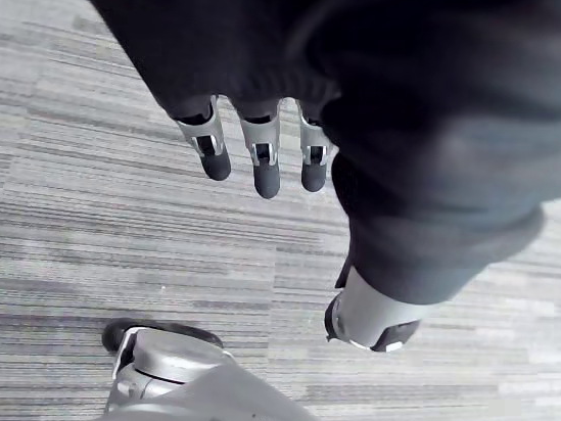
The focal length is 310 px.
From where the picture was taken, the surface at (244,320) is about 53.6 centimetres away.
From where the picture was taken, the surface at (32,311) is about 48.3 centimetres away.
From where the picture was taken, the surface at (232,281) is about 54.8 centimetres away.
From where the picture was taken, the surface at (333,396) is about 53.4 centimetres away.
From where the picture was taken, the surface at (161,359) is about 37.1 centimetres away.
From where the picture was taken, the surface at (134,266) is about 52.8 centimetres away.
